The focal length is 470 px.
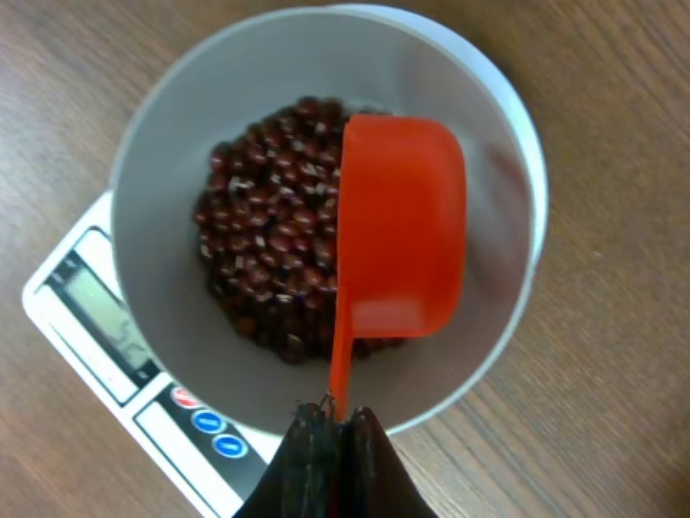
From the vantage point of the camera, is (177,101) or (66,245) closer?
(177,101)

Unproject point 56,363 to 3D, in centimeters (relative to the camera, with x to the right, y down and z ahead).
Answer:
(-14.7, 5.3, 23.6)

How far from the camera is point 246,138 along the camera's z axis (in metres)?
0.165

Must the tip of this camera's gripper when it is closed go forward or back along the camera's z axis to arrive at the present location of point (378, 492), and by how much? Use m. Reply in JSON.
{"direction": "back", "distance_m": 0.035}

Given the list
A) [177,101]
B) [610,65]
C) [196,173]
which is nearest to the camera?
[177,101]

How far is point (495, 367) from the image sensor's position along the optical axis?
0.211 metres

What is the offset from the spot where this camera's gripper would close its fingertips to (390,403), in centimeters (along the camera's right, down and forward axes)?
(1.4, 0.9, 4.7)

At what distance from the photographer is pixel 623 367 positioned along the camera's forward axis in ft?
0.674

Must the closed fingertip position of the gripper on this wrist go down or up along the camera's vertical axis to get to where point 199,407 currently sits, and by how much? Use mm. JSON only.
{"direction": "down", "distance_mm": 32}

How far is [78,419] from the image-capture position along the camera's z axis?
237 mm

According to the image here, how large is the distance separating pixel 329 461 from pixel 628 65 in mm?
207

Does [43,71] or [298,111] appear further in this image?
[43,71]

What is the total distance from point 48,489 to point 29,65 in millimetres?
216

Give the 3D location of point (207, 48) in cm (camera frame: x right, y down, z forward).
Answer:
(-3.8, -5.8, 12.7)

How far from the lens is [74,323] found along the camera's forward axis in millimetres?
214

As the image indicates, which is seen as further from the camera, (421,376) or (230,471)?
(230,471)

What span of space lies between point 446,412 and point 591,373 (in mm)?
67

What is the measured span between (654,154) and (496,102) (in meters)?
0.121

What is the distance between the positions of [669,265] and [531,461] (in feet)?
0.347

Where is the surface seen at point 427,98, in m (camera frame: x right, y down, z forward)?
(0.026, -0.050, 0.144)

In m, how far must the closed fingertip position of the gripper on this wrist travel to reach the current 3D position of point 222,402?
0.057

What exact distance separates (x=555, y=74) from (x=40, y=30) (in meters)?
0.240

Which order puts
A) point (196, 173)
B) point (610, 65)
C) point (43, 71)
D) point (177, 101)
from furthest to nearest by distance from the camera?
point (43, 71) > point (610, 65) > point (196, 173) > point (177, 101)

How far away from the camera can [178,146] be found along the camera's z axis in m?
0.147

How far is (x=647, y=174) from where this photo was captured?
0.651ft

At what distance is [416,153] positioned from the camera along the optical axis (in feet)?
0.343

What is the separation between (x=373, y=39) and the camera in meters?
0.130
